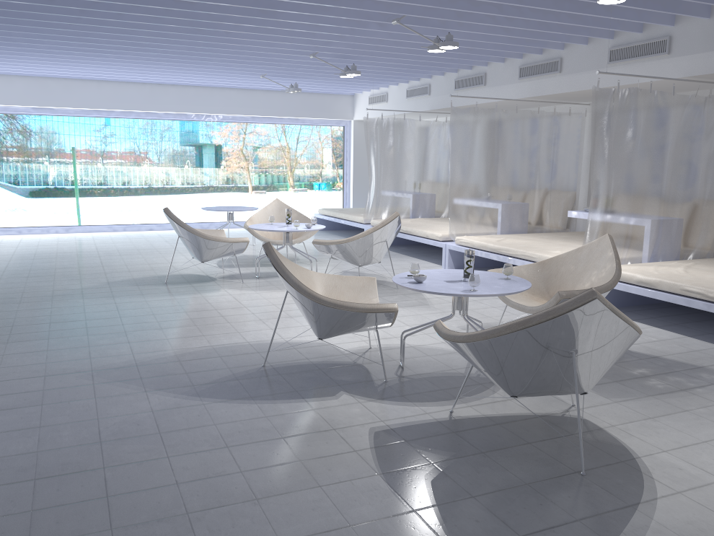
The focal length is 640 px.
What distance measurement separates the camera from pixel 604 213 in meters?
5.41

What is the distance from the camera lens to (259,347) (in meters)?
4.26

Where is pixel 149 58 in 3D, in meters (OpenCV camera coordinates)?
(-2.65, -2.67, 8.18)

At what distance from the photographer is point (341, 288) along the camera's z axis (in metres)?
4.20

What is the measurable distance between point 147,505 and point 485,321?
3.30 m

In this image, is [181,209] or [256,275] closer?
[256,275]

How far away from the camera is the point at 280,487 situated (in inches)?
96.1

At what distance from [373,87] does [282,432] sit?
896 cm

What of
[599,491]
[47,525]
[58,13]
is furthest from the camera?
[58,13]

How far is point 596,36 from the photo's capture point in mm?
6241

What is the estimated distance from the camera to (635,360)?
410 centimetres

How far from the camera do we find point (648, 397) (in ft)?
11.3

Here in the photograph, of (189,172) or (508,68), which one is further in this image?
(189,172)

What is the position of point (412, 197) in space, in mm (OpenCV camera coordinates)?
(831, -1064, 9640)

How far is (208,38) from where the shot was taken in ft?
22.2

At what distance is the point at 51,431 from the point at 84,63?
6.96 metres

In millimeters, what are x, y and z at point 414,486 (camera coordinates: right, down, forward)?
(221, 841, 2460)

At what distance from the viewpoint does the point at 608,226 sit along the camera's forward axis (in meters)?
5.52

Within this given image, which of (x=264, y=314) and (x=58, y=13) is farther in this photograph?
(x=58, y=13)

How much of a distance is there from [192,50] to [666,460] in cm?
657

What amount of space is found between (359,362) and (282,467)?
4.68ft

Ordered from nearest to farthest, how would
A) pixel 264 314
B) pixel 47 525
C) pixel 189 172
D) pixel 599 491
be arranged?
1. pixel 47 525
2. pixel 599 491
3. pixel 264 314
4. pixel 189 172

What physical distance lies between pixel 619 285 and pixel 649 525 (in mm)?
3184
